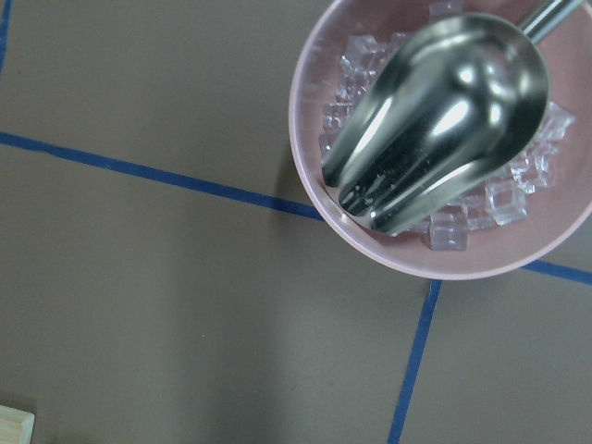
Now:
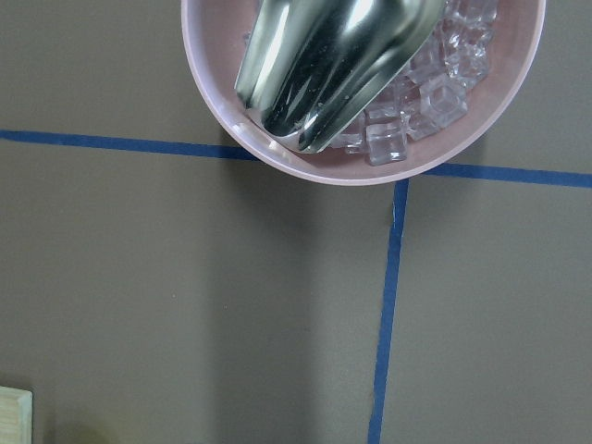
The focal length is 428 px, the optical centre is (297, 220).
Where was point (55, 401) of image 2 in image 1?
[60, 427]
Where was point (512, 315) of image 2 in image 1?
[521, 393]
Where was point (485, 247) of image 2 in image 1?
[507, 329]
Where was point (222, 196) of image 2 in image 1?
[268, 246]
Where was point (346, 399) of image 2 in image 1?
out of view
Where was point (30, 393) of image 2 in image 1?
[32, 416]
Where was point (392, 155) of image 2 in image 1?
[450, 243]
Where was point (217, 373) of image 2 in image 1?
[236, 416]
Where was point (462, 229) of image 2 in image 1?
[490, 310]
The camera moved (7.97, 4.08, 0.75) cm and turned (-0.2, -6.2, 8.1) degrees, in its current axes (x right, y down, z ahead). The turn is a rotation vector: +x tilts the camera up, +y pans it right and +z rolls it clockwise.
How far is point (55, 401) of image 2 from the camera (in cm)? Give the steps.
Same point in image 1: (60, 427)
Lens distortion: small
Without the rotation = (60, 427) rotated by (0.2, 6.2, -8.1) degrees = (147, 442)
Disparity in x = 147 − 55 = 92 px
Pixels from centre = 147 − 297 = -150 px
Depth = (focal length × move right − pixels from centre × move ahead) ÷ disparity = (428 × 7.97 − (-150) × 0.75) ÷ 92 = (3411.16 − (-112.5)) ÷ 92 = 3523.66 ÷ 92 = 38.3 cm
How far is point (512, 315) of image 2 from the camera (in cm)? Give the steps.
Same point in image 1: (521, 393)
Lens distortion: small
Without the rotation = (521, 393) rotated by (0.2, 6.2, -8.1) degrees = (608, 364)
Disparity in x = 608 − 512 = 96 px
Pixels from centre = 608 − 297 = 311 px
Depth = (focal length × move right − pixels from centre × move ahead) ÷ disparity = (428 × 7.97 − 311 × 0.75) ÷ 96 = (3411.16 − 233.25) ÷ 96 = 3177.91 ÷ 96 = 33.1 cm
